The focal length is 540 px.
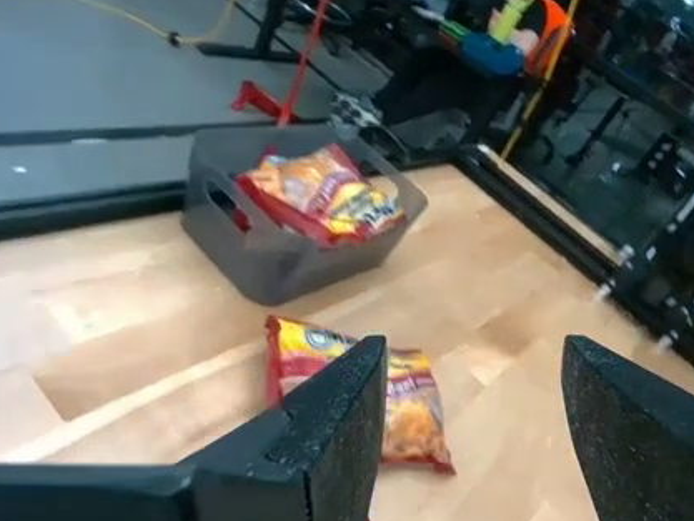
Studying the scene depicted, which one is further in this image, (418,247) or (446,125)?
(446,125)

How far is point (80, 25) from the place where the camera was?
2.533 meters

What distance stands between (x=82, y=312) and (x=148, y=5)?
306.2cm

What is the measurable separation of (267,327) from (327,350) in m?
0.048

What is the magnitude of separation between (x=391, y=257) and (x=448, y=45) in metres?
1.711

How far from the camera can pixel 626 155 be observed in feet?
10.018

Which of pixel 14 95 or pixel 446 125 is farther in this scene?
pixel 446 125

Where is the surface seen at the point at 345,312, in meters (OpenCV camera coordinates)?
(0.000, 0.046, 0.481)

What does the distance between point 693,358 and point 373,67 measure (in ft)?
10.660

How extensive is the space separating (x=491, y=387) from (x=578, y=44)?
3.104 m

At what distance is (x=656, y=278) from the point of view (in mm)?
690

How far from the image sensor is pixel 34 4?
250.0cm

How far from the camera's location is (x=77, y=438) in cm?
31.4

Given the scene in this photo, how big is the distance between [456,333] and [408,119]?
2.348m

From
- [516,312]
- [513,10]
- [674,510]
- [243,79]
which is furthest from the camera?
[243,79]

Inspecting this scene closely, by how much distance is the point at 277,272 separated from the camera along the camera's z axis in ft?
1.412

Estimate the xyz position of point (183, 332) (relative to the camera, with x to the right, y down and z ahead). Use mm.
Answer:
(-112, 50, 396)

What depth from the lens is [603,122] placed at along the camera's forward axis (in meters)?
3.057

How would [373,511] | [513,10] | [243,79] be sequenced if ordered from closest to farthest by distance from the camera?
[373,511] → [513,10] → [243,79]

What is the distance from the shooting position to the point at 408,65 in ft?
8.646

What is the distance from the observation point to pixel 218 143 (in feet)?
1.537

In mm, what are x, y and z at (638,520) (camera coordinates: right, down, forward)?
(40, 36, 70)

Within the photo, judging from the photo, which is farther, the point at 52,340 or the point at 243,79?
the point at 243,79
